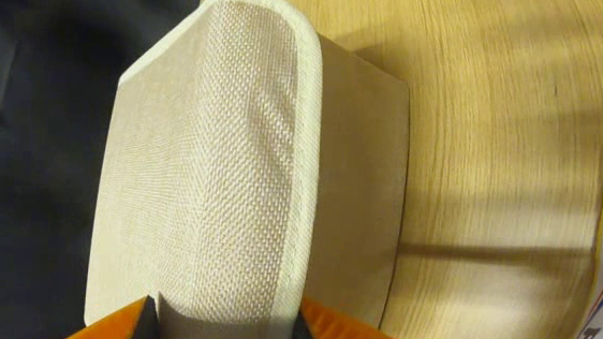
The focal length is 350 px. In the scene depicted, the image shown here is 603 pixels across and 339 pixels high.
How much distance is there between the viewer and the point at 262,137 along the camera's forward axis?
127 millimetres

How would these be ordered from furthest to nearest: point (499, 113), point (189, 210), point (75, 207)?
point (75, 207), point (499, 113), point (189, 210)

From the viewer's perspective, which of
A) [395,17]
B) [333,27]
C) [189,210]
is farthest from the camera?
[333,27]

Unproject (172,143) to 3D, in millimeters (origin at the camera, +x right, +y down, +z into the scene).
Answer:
(-58, -14, 151)

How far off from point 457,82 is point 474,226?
0.120m

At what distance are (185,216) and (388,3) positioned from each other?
288 mm

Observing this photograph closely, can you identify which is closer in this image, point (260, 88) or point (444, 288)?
point (260, 88)

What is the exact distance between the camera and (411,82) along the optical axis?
274 millimetres

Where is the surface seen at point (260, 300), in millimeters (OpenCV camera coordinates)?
(-13, 56, 121)

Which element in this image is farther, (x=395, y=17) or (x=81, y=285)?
(x=81, y=285)

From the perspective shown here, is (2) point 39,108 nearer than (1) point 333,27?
No

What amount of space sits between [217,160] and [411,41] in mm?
231

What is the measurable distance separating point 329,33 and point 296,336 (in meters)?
0.324

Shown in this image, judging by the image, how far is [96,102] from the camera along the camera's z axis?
2.555ft

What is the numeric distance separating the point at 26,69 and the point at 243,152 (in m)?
0.863

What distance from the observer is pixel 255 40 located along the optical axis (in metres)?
0.133

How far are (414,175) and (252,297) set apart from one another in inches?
7.19

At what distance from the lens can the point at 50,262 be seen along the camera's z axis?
28.89 inches

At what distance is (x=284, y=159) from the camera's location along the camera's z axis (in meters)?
0.128

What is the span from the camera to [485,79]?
0.748ft

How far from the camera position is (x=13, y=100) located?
0.627m

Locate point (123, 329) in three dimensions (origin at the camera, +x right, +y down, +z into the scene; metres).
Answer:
(-0.061, 0.070, 0.105)

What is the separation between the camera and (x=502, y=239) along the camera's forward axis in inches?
8.14
